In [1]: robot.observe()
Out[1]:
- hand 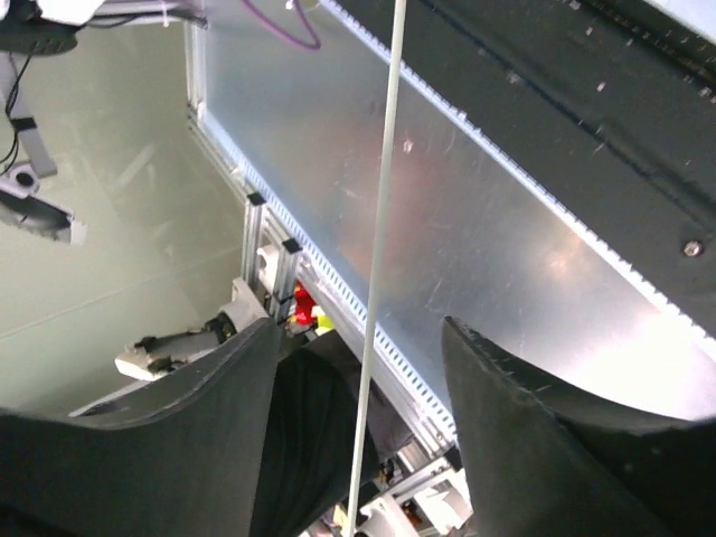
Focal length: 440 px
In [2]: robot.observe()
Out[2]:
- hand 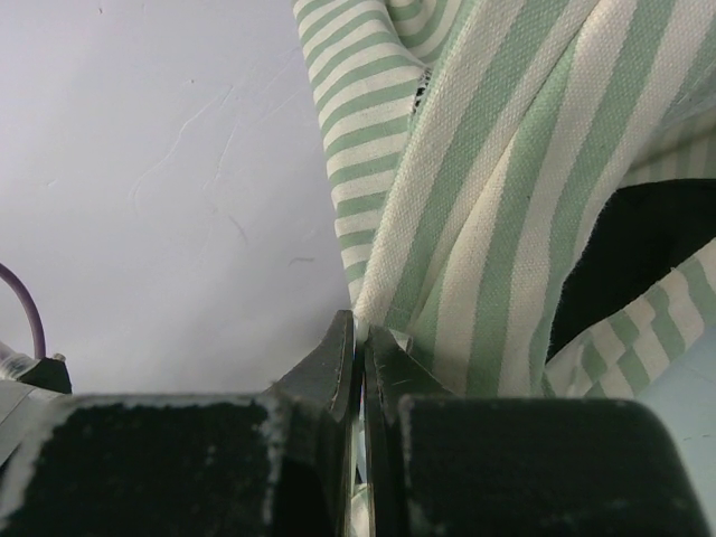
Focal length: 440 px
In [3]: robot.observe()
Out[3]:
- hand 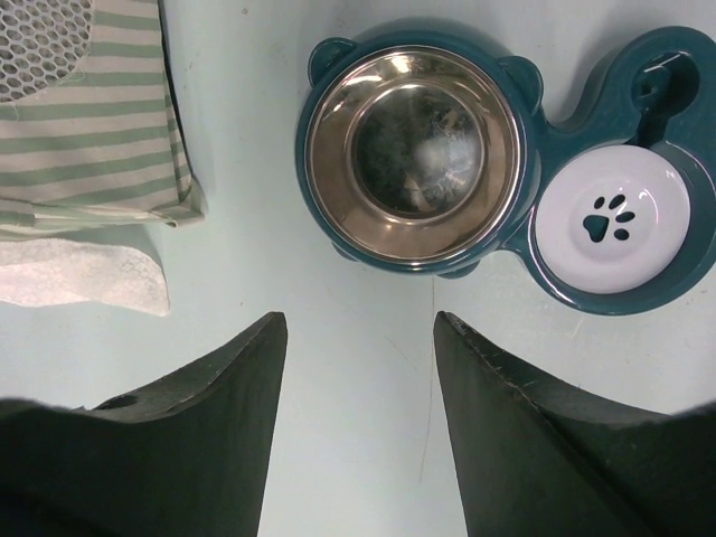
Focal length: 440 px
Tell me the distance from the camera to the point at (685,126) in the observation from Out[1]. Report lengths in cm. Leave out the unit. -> 27.7
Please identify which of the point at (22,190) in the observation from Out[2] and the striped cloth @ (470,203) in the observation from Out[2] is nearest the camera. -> striped cloth @ (470,203) in the observation from Out[2]
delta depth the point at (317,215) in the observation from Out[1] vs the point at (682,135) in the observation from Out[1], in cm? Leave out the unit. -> 40.6
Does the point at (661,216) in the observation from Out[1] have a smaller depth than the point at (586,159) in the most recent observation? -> No
